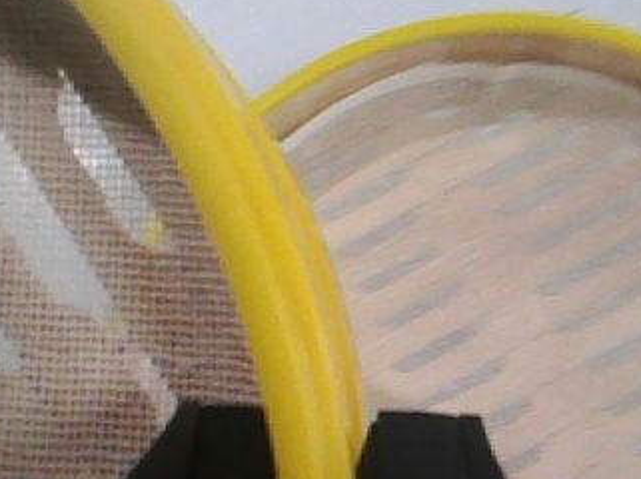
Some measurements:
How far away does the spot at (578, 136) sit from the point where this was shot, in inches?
12.1 in.
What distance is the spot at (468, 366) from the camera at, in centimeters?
29.3 cm.
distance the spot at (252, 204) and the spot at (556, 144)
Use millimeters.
231 mm.
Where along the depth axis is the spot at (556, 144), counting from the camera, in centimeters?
30.8 cm.
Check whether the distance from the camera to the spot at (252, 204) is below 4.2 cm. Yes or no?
No.
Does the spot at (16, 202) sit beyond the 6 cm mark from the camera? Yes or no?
Yes.
